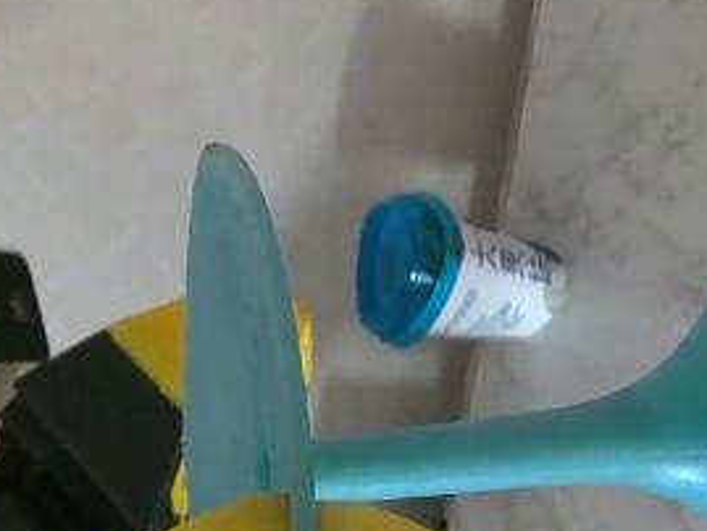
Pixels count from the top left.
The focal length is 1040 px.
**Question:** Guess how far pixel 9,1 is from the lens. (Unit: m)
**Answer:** ~0.657 meters

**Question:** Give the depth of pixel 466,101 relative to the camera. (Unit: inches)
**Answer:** ~31.8 inches

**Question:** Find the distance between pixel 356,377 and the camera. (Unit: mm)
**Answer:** ~788 millimeters

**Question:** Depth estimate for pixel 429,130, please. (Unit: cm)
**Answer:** ~79.7 centimeters

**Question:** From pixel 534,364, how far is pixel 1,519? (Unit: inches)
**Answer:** ~17.4 inches

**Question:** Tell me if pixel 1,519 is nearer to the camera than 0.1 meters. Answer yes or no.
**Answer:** No

